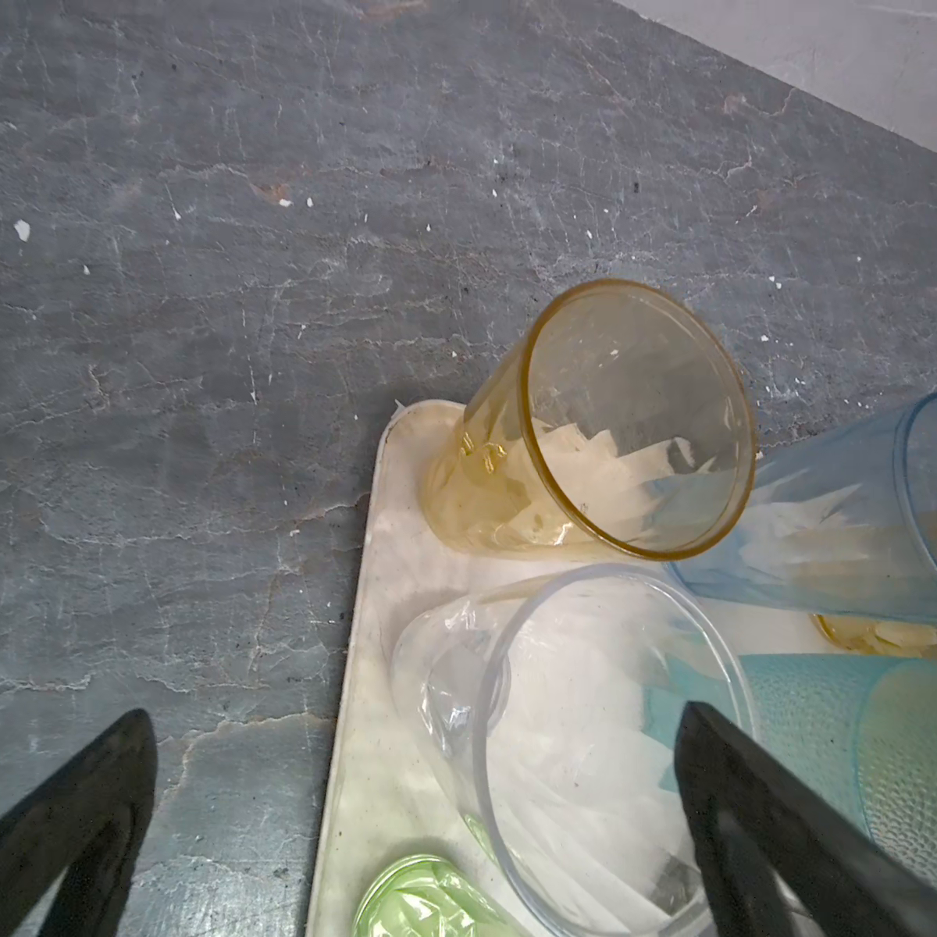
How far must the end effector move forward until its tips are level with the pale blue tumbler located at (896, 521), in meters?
0.093 meters.
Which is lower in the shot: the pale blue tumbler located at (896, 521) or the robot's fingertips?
The robot's fingertips.
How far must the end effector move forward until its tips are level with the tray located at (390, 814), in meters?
0.080 meters.
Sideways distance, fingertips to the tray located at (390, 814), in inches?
Left: 0.5 inches.
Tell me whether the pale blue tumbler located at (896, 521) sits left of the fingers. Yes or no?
No.
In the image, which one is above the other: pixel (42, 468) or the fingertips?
Pixel (42, 468).
